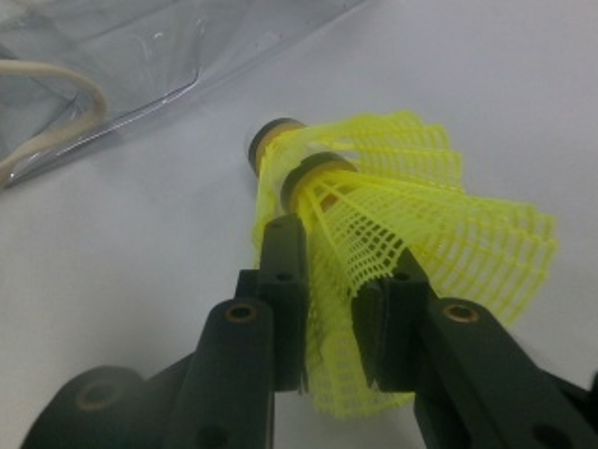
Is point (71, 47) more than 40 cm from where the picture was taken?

nope

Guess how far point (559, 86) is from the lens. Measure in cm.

17.4

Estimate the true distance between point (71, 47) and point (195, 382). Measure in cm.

28.9

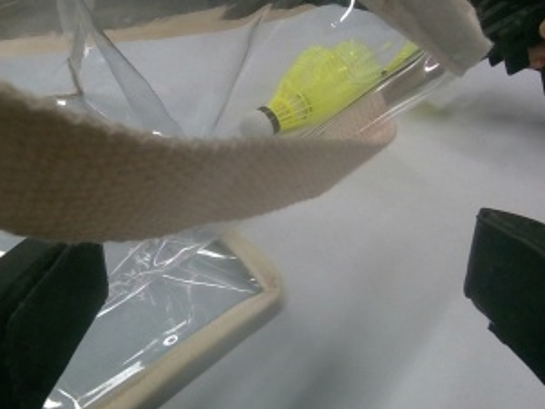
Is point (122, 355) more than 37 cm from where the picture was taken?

nope

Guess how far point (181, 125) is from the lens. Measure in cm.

29.6

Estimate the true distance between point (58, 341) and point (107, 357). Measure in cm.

9.5

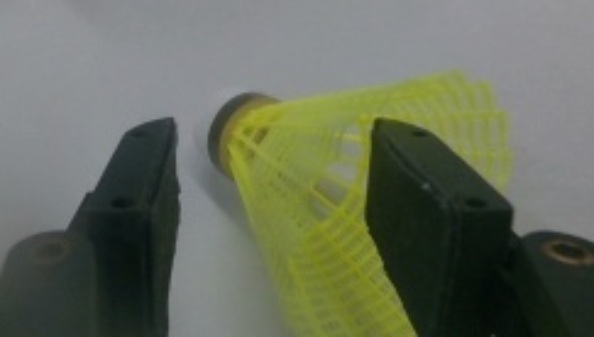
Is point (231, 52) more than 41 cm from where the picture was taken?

nope

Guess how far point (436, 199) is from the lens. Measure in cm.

7.4

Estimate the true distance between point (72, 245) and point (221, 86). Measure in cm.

12.8

